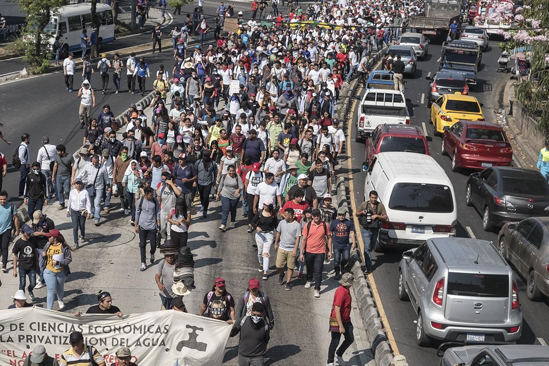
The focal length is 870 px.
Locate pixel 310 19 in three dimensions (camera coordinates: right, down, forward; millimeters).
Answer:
(2492, -11467, 62418)

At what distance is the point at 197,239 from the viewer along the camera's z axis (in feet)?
67.8

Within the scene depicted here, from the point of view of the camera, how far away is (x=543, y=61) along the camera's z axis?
23957 mm

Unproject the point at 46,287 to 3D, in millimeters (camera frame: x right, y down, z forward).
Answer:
(-4435, 2019, 16597)

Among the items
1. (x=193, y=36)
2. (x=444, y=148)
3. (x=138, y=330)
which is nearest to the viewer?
(x=138, y=330)

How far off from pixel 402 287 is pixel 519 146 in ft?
60.7

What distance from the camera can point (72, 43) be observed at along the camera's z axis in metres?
46.4

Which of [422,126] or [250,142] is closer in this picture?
[250,142]

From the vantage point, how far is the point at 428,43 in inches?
2511

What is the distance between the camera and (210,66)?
120 feet

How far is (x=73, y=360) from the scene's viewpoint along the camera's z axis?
1097 centimetres

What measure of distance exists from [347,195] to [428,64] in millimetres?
30434

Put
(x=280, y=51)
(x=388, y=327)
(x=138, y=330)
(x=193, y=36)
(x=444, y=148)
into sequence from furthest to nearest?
(x=193, y=36), (x=280, y=51), (x=444, y=148), (x=388, y=327), (x=138, y=330)

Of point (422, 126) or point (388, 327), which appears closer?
point (388, 327)

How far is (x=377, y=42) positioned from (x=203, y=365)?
47.7m

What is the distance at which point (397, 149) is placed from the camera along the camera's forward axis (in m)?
26.3

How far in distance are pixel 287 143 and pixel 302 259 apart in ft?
24.3

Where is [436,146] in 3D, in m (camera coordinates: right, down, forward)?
(5.97, -1.32, 32.78)

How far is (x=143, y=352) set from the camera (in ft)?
41.9

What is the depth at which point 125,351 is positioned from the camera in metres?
10.7

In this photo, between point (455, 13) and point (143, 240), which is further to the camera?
point (455, 13)

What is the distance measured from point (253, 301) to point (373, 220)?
7.28m

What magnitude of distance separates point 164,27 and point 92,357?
178 feet
